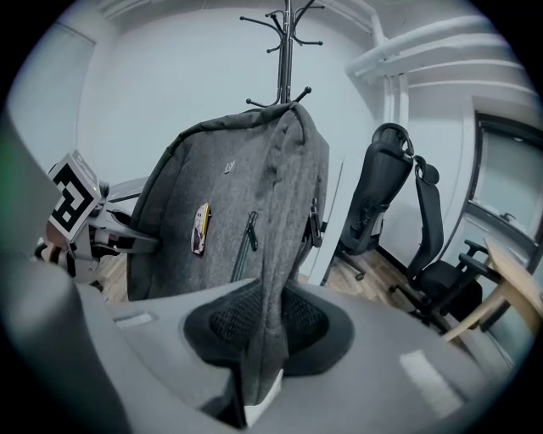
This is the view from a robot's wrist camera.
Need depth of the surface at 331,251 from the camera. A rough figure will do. About 22 cm.
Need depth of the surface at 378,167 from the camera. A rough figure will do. About 51 cm.
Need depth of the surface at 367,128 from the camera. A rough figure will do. About 116 cm.
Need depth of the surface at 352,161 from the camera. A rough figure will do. About 16 cm.
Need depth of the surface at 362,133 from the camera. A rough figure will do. About 117 cm.
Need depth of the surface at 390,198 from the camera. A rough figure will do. About 68 cm.
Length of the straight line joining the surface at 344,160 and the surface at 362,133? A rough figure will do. About 166 cm.
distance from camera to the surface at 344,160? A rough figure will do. About 16 cm.
